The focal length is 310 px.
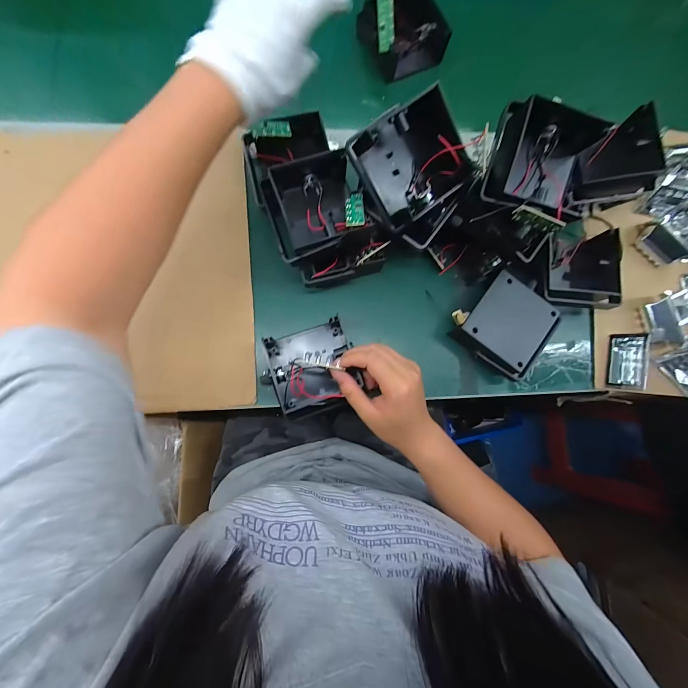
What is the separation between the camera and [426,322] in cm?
37.1

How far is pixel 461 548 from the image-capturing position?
273mm

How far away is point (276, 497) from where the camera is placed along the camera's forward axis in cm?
28.2

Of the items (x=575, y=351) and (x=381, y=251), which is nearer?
(x=381, y=251)

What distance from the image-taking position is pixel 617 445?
0.92 meters

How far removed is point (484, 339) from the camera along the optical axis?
1.086ft

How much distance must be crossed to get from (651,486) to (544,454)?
0.24 metres

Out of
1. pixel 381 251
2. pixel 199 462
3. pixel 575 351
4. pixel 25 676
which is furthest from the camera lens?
pixel 199 462

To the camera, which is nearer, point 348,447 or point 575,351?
point 575,351

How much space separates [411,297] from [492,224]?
0.11 metres

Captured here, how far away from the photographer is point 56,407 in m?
0.18

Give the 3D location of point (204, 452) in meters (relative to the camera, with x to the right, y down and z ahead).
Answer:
(-0.242, 0.188, 0.541)

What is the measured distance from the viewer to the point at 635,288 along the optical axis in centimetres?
39.8

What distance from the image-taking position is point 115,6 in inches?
19.01

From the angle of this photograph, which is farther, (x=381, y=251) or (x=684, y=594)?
(x=684, y=594)

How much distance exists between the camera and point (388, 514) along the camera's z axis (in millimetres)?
292

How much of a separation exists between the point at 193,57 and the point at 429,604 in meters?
0.44

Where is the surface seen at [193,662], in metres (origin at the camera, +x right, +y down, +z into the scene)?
(-0.072, 0.153, 0.151)

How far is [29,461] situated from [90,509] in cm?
4.0

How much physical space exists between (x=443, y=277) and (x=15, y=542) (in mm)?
399

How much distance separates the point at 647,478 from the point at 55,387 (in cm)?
118.8

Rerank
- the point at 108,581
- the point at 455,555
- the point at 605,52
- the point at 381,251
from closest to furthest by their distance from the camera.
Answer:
the point at 108,581 → the point at 455,555 → the point at 381,251 → the point at 605,52

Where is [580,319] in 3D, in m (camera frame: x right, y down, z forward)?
(0.296, -0.030, 0.391)
